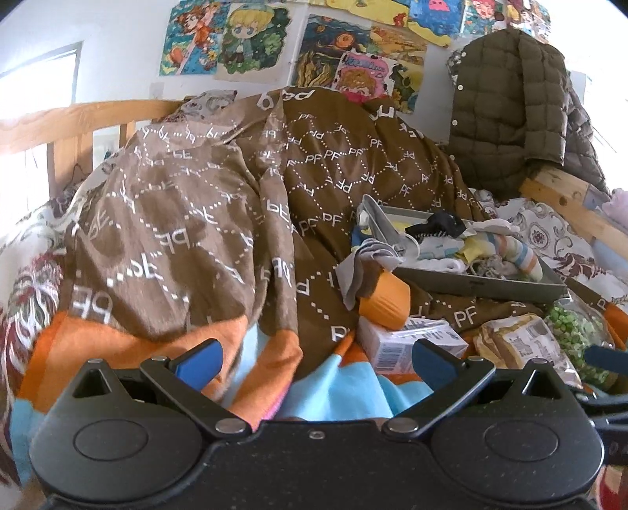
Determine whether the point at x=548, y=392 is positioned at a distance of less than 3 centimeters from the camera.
No.
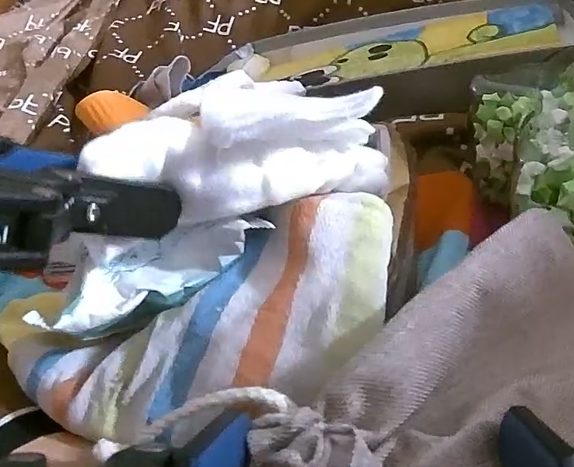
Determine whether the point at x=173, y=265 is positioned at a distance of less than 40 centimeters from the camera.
Yes.
